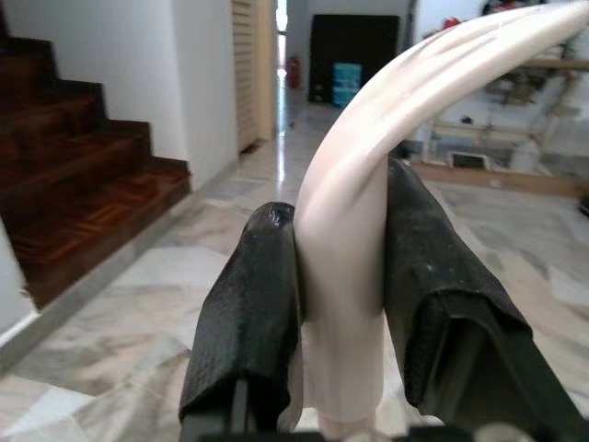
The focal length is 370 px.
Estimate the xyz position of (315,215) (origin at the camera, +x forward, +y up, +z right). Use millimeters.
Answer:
(68, 0, 4)

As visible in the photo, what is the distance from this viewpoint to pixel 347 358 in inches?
3.44

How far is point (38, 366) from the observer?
93.2 centimetres

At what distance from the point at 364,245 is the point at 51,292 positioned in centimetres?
116.0

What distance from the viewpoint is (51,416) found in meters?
0.834

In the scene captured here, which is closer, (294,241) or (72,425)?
(294,241)

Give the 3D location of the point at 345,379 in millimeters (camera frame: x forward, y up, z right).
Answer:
(92, -41, 13)

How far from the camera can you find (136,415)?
84.0cm

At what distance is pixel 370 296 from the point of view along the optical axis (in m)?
0.077

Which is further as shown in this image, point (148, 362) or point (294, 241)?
point (148, 362)

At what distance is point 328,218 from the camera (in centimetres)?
6.7

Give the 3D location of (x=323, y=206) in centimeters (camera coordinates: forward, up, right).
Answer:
(6.7, 0.1, 0.5)

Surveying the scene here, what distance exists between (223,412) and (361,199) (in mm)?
57

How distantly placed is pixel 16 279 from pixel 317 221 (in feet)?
3.564

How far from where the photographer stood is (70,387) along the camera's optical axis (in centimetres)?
88.8

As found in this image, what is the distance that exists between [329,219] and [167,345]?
1.053 m

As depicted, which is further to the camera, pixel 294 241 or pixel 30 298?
pixel 30 298

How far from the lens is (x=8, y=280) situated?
2.901 ft

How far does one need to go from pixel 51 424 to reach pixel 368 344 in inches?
39.97

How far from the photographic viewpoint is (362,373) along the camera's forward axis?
0.093 metres
